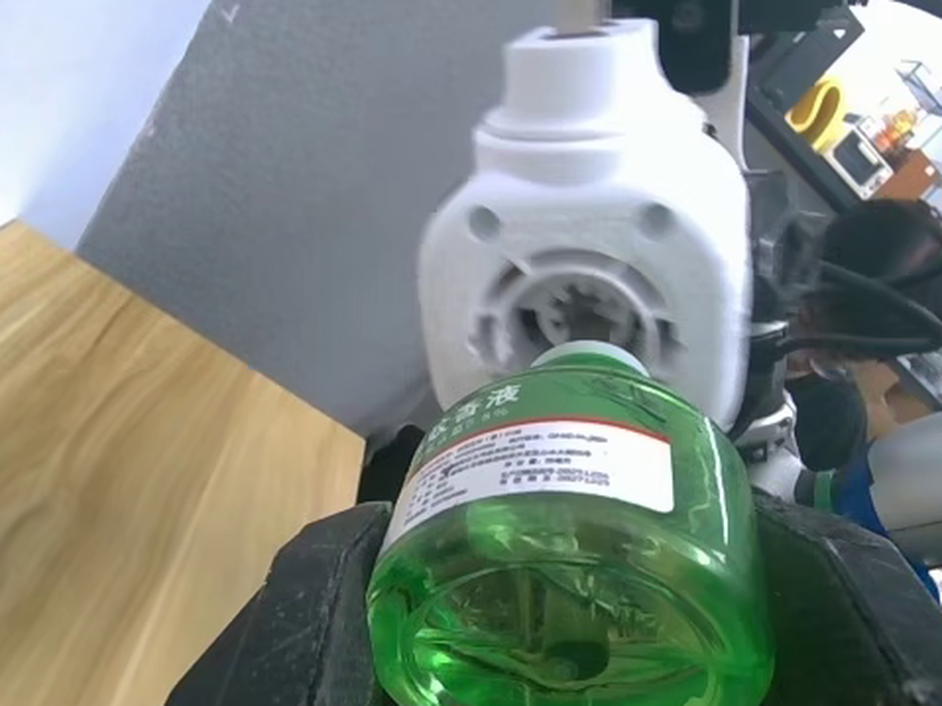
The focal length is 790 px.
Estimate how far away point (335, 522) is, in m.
0.089
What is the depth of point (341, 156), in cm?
76.3
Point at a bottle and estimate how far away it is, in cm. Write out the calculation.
Pixel: (567, 606)
Endpoints: (370, 587), (754, 536)
Size in the image = √((754 - 370)² + (587 - 536)²) = 387 px
Physical size ≈ 4.0 cm
Depth = focal length × physical size / size in the image = 790 × 4.0 / 387 = 8.2 cm
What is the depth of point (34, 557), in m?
0.364
